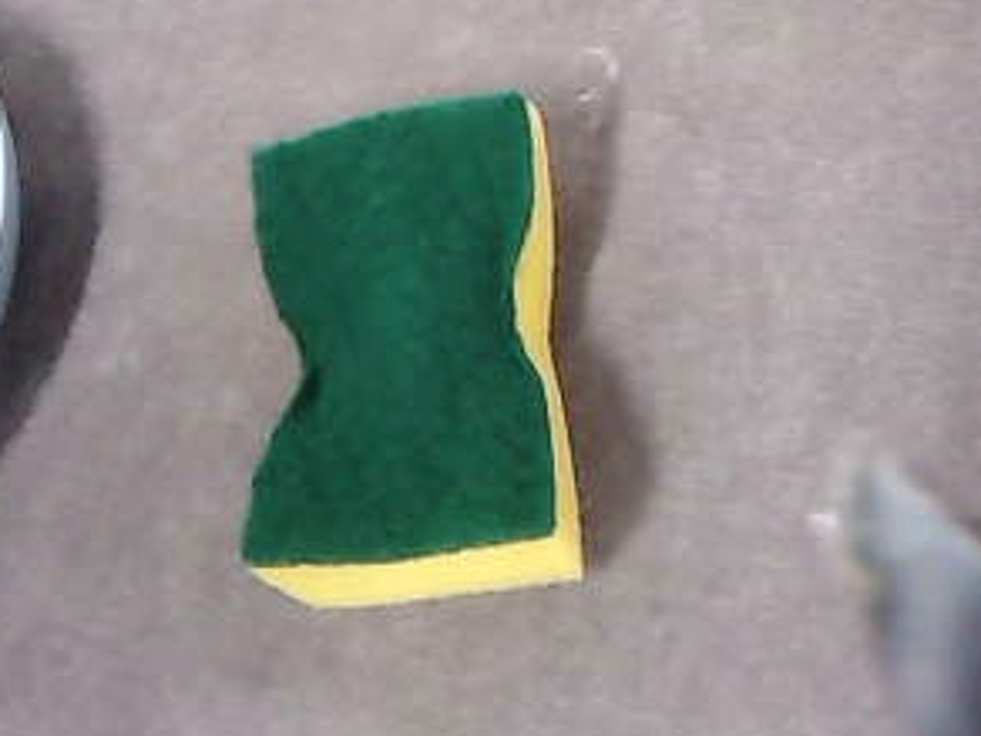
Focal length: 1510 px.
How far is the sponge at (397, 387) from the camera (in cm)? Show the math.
Physical span ~ 10.4 cm
Edge pixels: (375, 115), (416, 601)
Apparent span = sqrt((416 - 375)**2 + (601 - 115)**2) = 488 px
Distance = focal length * physical span / apparent span = 1510 * 10.4 / 488 = 32.2 cm
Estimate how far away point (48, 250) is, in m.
0.41
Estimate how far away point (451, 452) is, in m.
0.30
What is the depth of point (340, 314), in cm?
32.4
